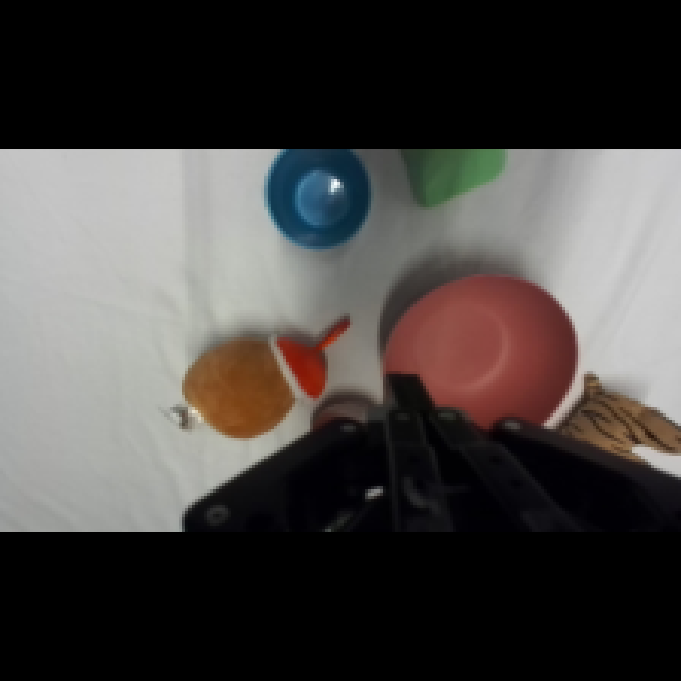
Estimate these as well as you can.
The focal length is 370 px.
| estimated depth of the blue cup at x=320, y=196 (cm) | 34.6 |
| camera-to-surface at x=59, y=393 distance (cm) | 41.8 |
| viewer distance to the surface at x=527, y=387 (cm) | 37.6 |
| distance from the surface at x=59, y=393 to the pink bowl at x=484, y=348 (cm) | 47.5 |
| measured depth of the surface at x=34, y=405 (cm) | 42.3 |
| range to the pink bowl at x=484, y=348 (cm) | 38.7 |
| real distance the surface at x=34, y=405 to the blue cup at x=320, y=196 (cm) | 40.2 |
